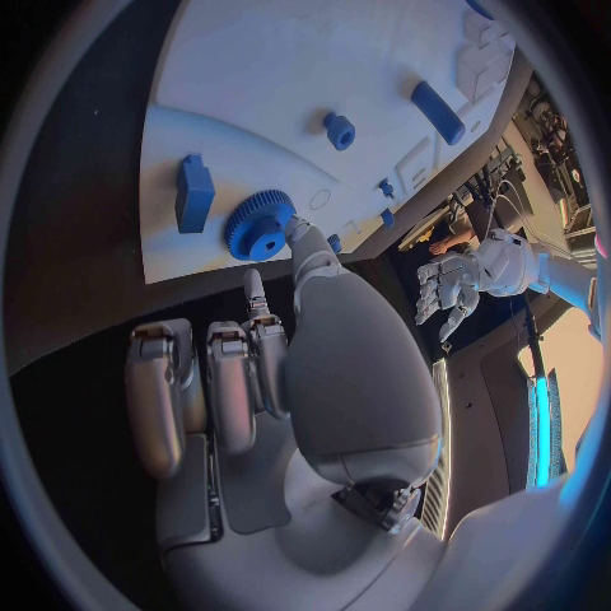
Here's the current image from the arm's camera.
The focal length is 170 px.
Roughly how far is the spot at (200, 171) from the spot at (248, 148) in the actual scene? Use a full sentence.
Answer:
The spot at (200, 171) and the spot at (248, 148) sit about 3.0cm from each other.
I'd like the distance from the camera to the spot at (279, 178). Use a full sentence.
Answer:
The camera sees the spot at (279, 178) at a depth of 10.7cm.
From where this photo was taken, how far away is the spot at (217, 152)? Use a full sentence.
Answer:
In this image, the depth of the spot at (217, 152) is roughly 6.8cm.
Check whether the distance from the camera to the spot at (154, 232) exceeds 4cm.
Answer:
Yes
